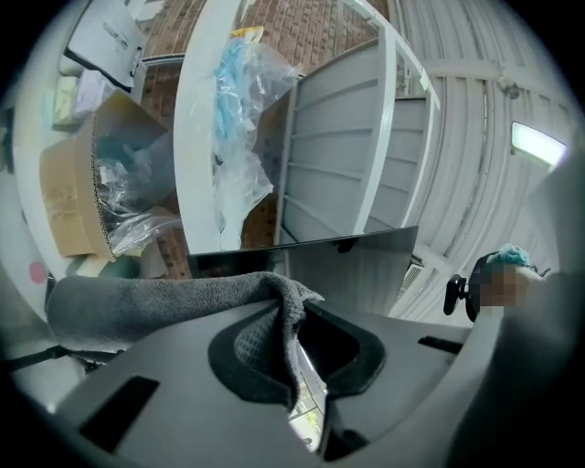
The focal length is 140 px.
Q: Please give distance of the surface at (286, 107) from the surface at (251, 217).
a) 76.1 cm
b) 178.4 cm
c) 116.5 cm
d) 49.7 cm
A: a)
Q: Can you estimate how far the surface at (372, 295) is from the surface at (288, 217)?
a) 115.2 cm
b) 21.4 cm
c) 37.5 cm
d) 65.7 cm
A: d)
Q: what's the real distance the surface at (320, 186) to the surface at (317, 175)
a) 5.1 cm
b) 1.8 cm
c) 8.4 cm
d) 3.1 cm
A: a)
